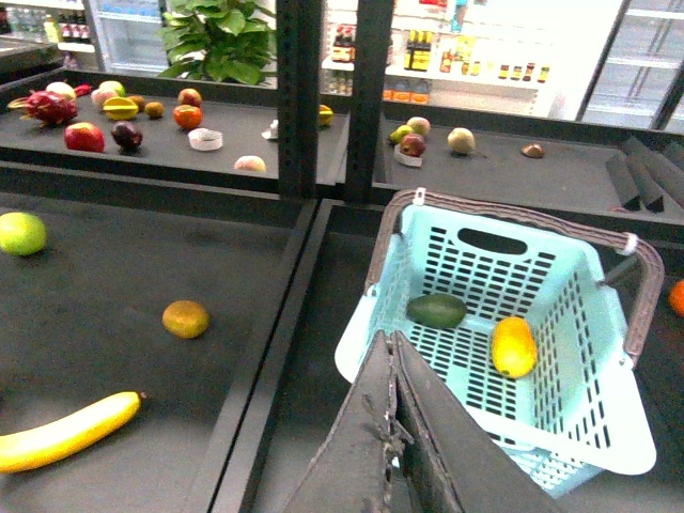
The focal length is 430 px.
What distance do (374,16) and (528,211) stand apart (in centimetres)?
48.5

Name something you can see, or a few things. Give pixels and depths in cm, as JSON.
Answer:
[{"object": "lime-green fruit", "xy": [22, 231], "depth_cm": 78.6}, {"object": "banana", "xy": [63, 434], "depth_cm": 50.0}, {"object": "basket", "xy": [599, 428], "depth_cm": 42.7}]

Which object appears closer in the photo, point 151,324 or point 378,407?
point 378,407

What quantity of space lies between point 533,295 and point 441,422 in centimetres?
69.0

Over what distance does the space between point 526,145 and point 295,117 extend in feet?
3.42

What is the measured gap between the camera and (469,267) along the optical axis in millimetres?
707

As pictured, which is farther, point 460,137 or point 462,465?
point 460,137

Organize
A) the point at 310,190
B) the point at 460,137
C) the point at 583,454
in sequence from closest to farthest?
the point at 583,454, the point at 310,190, the point at 460,137

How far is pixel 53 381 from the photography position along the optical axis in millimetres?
596

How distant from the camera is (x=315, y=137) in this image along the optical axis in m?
0.89

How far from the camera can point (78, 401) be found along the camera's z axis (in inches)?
22.46

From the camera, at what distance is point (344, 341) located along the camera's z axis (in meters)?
0.45

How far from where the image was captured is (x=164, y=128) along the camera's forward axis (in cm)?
137.8

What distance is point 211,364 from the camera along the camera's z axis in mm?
639

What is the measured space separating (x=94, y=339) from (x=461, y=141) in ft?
3.82

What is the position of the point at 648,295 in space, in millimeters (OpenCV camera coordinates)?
(309, 33, 426)

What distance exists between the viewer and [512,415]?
0.59m

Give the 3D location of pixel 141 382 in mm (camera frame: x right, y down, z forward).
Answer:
(-285, 170, 605)
